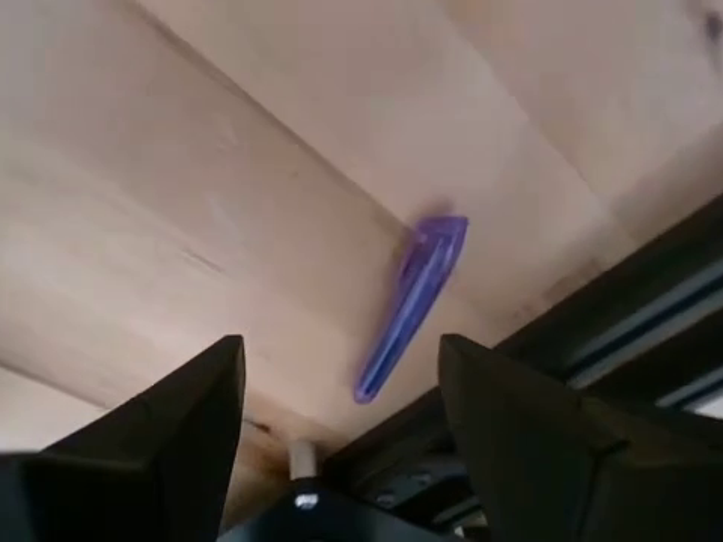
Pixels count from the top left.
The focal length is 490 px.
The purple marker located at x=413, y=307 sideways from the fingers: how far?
29 mm right
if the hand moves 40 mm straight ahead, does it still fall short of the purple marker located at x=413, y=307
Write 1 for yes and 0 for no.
1
